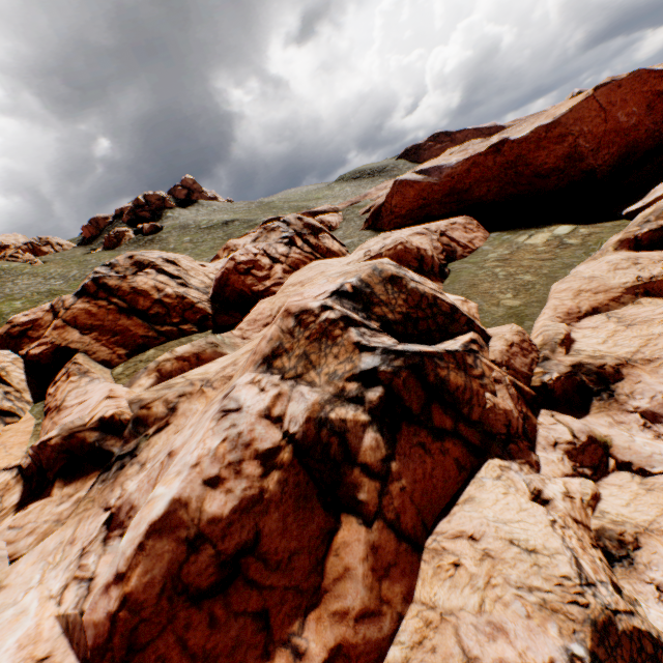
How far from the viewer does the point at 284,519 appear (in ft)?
25.3

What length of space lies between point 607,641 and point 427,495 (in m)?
3.74

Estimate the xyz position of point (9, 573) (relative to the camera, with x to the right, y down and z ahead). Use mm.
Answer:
(-10817, 8135, 11148)

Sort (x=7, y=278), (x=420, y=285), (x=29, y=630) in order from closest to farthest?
(x=29, y=630), (x=420, y=285), (x=7, y=278)

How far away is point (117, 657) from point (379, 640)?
5012mm

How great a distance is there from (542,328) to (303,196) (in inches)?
2852

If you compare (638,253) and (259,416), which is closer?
(259,416)

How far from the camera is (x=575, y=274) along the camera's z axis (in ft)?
55.8

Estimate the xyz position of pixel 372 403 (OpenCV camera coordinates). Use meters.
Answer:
(1.12, 1.96, 9.04)

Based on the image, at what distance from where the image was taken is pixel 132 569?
6504 millimetres

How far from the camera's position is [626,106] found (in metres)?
31.6

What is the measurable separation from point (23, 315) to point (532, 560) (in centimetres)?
3644

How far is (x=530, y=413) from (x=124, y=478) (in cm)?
1522

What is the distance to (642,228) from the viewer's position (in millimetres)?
18859

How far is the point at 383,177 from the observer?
7162 cm

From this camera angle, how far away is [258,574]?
7.25 metres

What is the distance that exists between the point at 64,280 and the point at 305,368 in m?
59.0

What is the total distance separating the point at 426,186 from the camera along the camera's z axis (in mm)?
37500

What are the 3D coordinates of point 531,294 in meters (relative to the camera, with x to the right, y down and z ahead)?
(12.47, -2.29, 20.62)

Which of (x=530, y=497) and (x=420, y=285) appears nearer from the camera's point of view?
(x=530, y=497)

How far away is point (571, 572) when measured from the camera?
6141 mm

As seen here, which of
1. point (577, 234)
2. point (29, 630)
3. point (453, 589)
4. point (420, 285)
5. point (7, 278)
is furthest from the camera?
point (7, 278)

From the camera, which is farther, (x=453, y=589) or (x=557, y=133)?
(x=557, y=133)
